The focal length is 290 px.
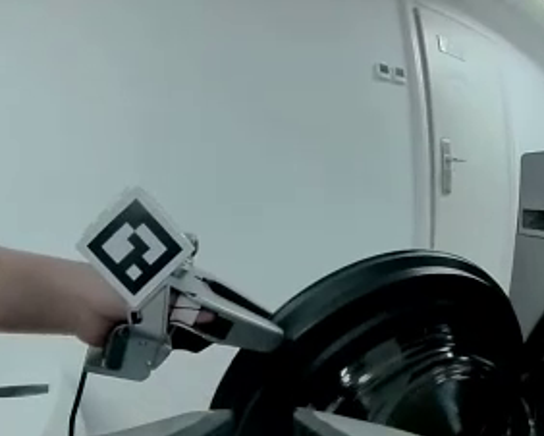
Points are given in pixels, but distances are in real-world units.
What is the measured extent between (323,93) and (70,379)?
1.717 m

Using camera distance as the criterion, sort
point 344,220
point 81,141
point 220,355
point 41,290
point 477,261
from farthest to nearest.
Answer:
point 477,261
point 344,220
point 220,355
point 81,141
point 41,290

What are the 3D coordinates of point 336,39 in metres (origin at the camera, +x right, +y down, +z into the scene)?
(0.329, -0.926, 1.413)

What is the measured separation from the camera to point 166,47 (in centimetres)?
117.2

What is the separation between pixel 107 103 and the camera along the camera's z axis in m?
1.101

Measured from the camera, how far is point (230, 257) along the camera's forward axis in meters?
1.263

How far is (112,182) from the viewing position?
111.1cm

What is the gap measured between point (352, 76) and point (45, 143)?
144.7 centimetres

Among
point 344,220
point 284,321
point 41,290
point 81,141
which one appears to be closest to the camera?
point 41,290

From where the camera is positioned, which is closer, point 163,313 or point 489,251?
point 163,313

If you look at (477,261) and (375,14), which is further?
(477,261)

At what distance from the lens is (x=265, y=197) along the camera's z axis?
1.313 m

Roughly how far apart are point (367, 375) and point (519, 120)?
2.707 meters

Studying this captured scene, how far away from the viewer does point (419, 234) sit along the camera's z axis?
159.0 cm

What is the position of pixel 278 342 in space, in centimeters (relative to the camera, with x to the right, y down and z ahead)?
(0.7, 11.3, 24.9)

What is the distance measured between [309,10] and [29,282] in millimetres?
1661

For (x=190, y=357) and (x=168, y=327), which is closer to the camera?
(x=168, y=327)

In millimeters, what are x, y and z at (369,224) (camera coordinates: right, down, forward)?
(508, 28, 1489)

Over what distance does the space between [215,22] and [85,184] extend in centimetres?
91.0

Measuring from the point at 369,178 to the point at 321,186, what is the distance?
285 millimetres

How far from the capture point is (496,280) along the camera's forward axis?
1.874 metres

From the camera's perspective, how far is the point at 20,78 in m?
0.973

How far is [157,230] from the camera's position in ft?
0.660
